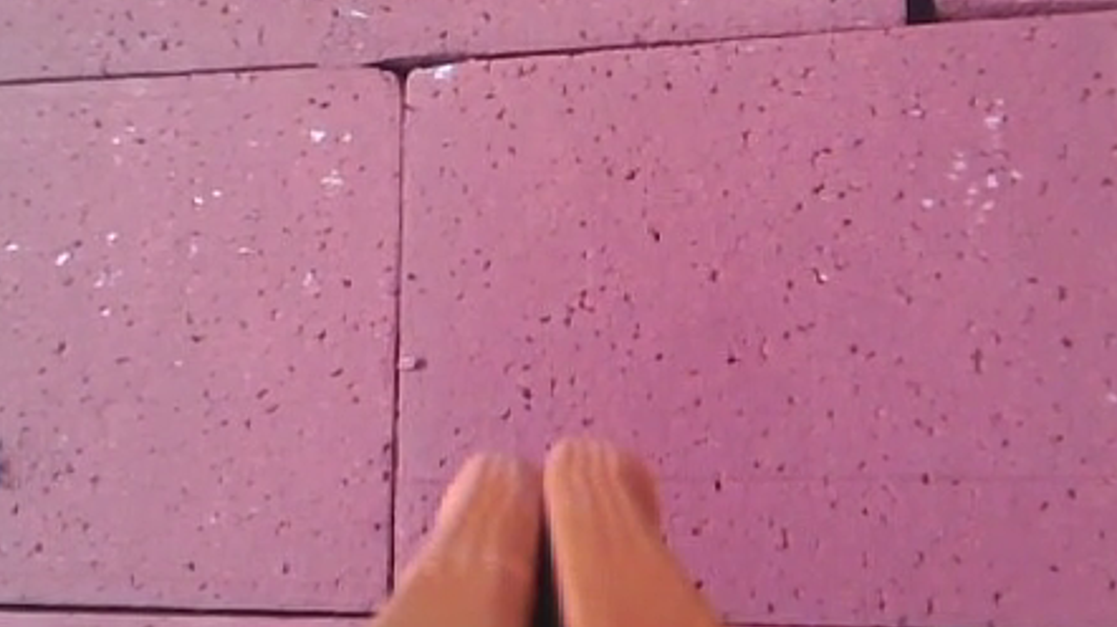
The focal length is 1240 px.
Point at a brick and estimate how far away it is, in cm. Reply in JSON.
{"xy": [99, 302], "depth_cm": 28.8}
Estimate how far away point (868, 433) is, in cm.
24.6
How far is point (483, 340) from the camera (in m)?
0.266
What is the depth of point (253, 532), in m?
0.269
